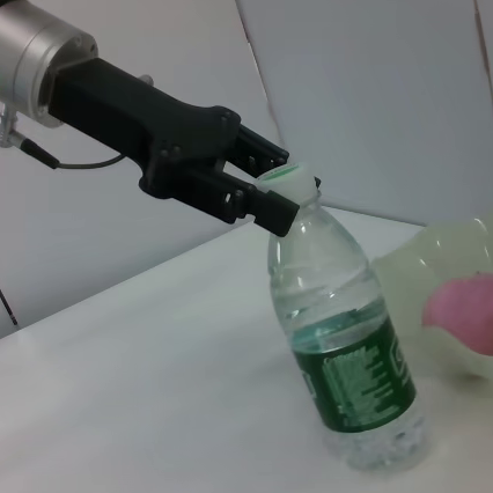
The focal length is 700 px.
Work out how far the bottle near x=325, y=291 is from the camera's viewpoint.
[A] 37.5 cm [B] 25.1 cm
[A] 37.5 cm
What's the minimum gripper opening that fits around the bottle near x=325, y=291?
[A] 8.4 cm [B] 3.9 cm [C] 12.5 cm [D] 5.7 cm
[D] 5.7 cm
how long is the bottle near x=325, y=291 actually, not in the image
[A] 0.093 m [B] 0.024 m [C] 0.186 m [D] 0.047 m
[C] 0.186 m
